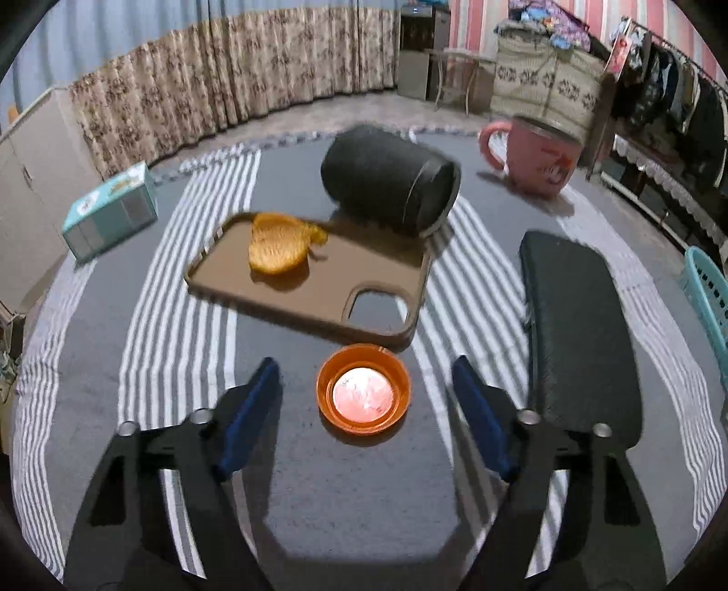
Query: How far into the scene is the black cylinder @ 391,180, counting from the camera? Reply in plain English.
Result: Somewhere near 150 millimetres.
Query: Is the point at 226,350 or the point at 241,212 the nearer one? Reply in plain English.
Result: The point at 226,350.
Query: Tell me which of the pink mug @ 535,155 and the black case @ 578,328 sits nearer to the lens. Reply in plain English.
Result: The black case is closest.
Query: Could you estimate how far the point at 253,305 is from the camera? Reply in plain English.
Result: The depth is 148 millimetres.
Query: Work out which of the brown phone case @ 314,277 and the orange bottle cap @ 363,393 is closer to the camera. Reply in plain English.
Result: The orange bottle cap, it seems.
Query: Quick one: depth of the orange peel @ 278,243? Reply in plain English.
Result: 163 millimetres, roughly.
